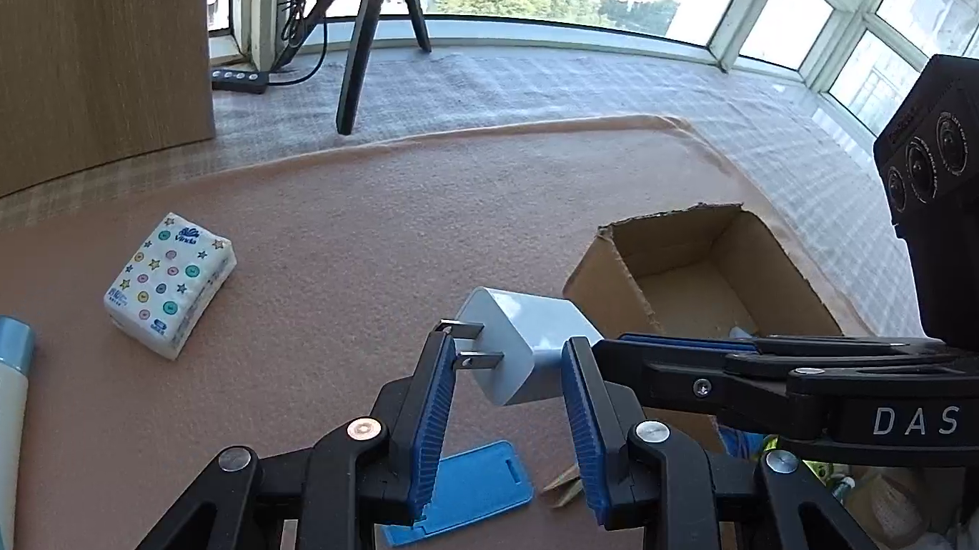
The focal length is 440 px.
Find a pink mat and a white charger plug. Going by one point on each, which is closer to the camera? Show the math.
Pink mat: at (335, 229), depth ≈ 27.3 cm
White charger plug: at (532, 354), depth ≈ 11.4 cm
Compare the depths: 11.4 < 27.3
Closer to the camera: white charger plug
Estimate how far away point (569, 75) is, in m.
0.55
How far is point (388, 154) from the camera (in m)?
0.34
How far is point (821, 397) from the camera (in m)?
0.07
